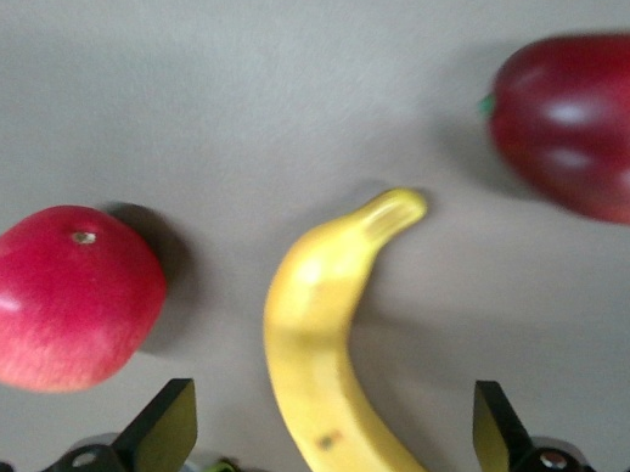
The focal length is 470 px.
(1) In a mirrored copy of the camera image, which side of the banana at x=355, y=456 would the apple at x=69, y=286 appear on: right or left? Return JSON.
Solution: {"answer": "right"}
(2) If the photo were rotated 90 degrees clockwise, which would be further left: the banana at x=355, y=456 or the apple at x=69, y=286? Return JSON.
Solution: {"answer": "the banana"}
(3) Drawing a vertical divider line midway between the banana at x=355, y=456 and the apple at x=69, y=286, which side of it is the apple at x=69, y=286 on, left or right? Return JSON.
Solution: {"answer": "left"}
